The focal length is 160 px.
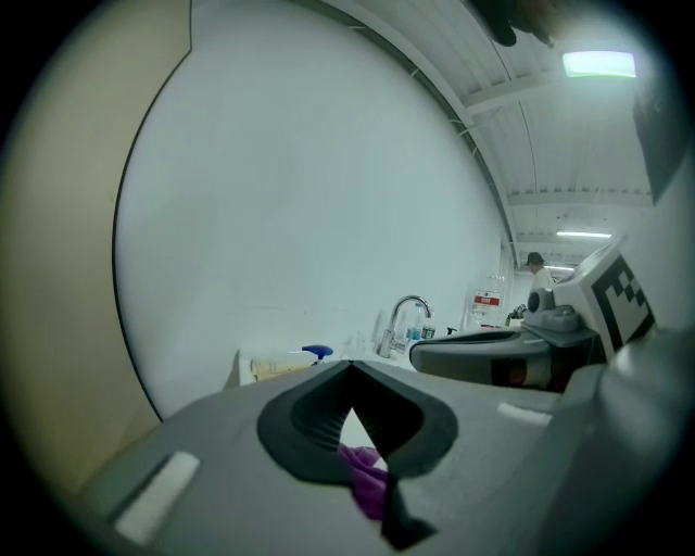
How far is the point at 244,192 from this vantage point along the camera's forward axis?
0.362 metres

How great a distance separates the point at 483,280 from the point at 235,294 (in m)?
1.682

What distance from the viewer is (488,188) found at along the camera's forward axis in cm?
175.5

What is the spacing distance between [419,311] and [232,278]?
0.789 meters

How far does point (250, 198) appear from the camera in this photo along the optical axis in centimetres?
37.2

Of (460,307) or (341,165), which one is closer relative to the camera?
(341,165)

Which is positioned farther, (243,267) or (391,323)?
(391,323)

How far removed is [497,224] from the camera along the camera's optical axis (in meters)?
2.128

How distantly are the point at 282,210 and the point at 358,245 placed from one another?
0.916 ft

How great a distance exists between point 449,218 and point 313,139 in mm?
955

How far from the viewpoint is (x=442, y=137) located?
94.5 cm

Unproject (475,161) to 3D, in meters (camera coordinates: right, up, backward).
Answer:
(1.520, 1.408, -1.433)

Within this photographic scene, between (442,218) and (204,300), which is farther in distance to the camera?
(442,218)

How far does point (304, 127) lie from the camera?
419mm

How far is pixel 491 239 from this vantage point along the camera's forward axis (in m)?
1.781

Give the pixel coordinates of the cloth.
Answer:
(368,479)

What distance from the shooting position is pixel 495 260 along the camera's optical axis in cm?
201.7

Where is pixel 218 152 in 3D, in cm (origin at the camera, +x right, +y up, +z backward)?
(-34.7, 33.5, -30.3)
